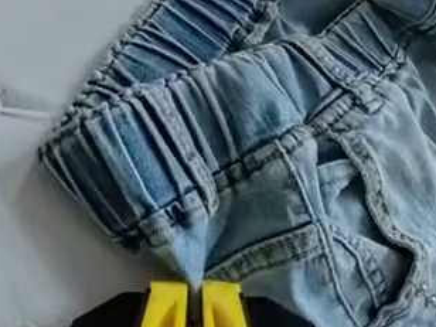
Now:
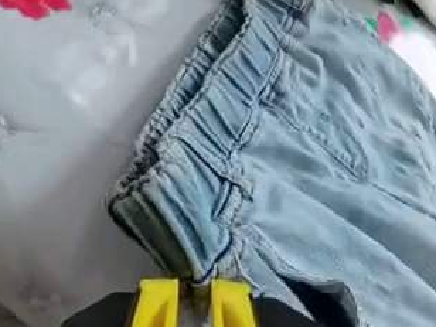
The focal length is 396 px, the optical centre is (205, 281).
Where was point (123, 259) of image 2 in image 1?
out of view
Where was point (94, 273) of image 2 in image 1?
out of view
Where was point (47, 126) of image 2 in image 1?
out of view
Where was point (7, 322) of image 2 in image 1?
out of view
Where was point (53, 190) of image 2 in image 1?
out of view
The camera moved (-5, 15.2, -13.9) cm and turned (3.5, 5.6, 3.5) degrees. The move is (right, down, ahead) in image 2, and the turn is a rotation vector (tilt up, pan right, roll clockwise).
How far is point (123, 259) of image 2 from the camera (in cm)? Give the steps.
Same point in image 1: out of view, so can't triangulate
Depth by eye ≈ 26.6 cm
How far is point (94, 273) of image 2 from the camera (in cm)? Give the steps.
Same point in image 1: out of view, so can't triangulate
Depth by eye ≈ 25.9 cm
